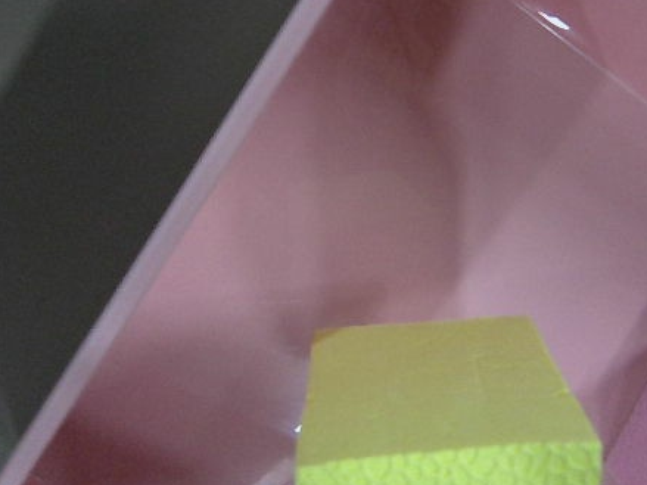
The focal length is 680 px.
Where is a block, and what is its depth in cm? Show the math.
Position in the image: (457, 412)
Edge pixels: (305, 410), (581, 410)
Size in pixels = 581 - 305 = 276 px
True size ≈ 5.6 cm
Distance from the camera = focal length × true size / size in pixels = 680 × 5.6 / 276 = 13.8 cm
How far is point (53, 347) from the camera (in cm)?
22.3
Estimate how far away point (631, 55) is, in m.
0.20
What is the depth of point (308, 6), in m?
0.11
